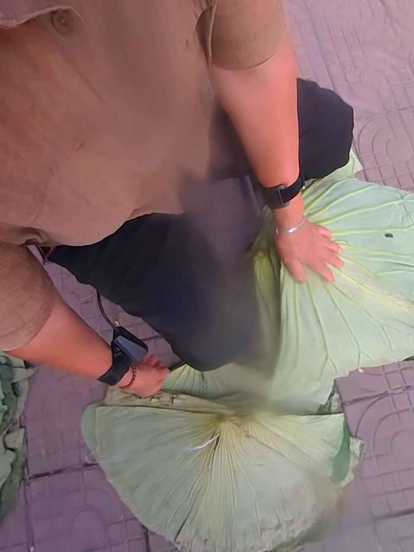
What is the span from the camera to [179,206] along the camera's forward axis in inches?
15.07

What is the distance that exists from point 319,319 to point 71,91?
1.581 ft

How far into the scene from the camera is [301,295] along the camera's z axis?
46.3 cm

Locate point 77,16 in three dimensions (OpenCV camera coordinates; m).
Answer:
(-0.083, -0.167, 0.157)

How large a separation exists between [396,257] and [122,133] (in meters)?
0.548

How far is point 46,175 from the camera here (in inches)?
8.04

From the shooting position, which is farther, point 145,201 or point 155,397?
point 155,397

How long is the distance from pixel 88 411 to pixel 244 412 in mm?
445

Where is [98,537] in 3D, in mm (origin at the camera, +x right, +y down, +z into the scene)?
(-286, 686, 638)

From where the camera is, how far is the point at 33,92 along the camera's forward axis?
170 mm

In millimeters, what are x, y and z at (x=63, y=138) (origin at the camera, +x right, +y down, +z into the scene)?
(-120, -115, 203)

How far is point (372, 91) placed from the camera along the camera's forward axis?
2.892ft

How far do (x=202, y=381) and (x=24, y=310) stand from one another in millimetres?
551

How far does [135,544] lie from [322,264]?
85.4cm

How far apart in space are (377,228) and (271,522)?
0.773 meters

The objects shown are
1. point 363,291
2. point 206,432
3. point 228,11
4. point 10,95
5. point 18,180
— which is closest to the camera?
point 10,95

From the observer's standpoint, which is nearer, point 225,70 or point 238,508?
point 225,70

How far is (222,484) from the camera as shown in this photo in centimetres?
64.2

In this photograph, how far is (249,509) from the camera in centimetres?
63.7

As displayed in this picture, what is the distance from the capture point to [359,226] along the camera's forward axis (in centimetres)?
51.1

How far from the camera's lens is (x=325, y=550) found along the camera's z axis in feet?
2.107

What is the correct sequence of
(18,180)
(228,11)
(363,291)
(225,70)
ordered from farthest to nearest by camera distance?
(363,291), (225,70), (228,11), (18,180)

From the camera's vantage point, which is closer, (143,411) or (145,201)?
(145,201)
